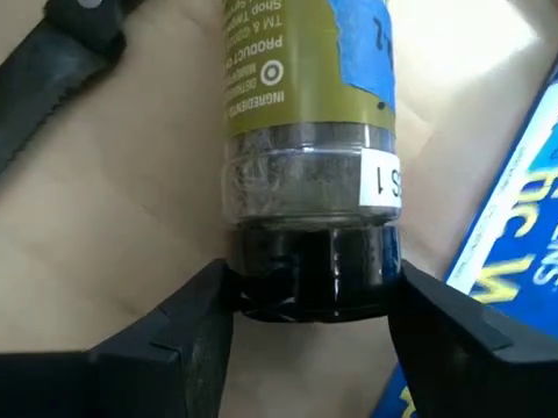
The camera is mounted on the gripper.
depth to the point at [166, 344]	0.060 metres.
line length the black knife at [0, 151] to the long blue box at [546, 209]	0.157 metres.
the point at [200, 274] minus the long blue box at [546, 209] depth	-0.023 metres.
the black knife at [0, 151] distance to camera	0.098 metres.
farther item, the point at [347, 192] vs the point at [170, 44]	The point at [170, 44].
